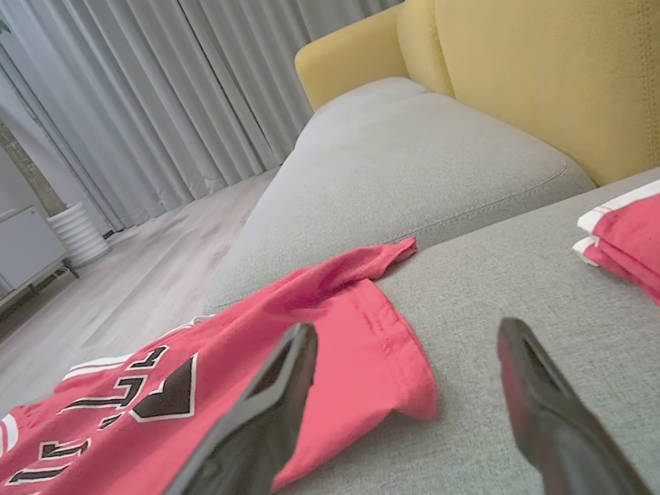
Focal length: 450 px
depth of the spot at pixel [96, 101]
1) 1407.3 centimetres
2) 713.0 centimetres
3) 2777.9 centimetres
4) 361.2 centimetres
4
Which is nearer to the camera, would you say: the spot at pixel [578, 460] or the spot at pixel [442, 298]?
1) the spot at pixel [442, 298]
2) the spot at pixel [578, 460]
2
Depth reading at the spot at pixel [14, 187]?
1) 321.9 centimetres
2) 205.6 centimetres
1
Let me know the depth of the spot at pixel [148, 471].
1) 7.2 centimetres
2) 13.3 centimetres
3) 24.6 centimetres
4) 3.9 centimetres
3
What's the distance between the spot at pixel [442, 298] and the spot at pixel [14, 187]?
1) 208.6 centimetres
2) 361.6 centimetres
2
